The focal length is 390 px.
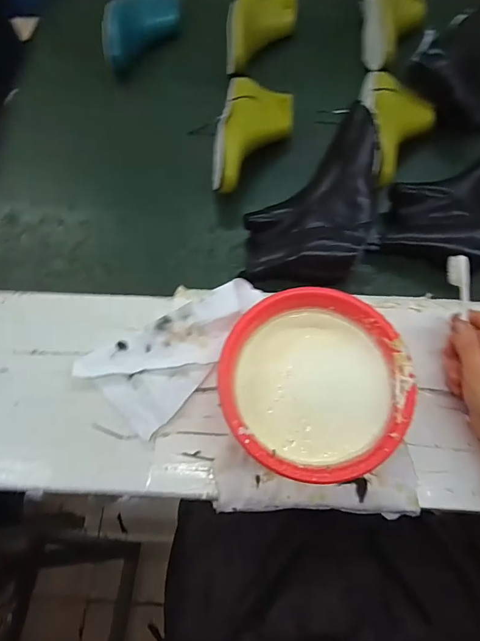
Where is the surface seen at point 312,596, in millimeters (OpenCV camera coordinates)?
(76, 288, 405)

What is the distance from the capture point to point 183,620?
0.43 m

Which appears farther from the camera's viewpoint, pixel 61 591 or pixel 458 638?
pixel 61 591

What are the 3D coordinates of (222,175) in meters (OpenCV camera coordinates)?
(-0.025, -0.204, 0.548)

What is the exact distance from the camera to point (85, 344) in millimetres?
480

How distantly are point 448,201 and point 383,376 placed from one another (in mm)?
279

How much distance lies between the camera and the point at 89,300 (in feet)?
1.61

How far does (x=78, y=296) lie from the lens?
1.628ft

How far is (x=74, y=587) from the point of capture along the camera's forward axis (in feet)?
3.37

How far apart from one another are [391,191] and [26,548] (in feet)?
3.94

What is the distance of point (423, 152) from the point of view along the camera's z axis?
63.0 cm

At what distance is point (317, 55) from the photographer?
80.2 centimetres

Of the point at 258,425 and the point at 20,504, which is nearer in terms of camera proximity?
the point at 258,425

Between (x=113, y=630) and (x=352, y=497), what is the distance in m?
0.94

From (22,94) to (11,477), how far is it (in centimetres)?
68.8

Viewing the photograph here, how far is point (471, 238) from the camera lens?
0.51 metres

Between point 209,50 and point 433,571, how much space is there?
88.3 cm

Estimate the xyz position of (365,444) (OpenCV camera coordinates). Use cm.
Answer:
(12.5, 12.3, 38.6)

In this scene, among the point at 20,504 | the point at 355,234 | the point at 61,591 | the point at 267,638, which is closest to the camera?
the point at 267,638

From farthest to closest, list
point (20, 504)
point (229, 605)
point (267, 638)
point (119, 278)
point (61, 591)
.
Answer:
point (61, 591), point (20, 504), point (119, 278), point (229, 605), point (267, 638)

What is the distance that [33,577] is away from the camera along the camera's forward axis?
102.6 centimetres

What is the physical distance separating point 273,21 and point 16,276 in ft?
2.06

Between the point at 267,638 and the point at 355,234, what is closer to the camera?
the point at 267,638
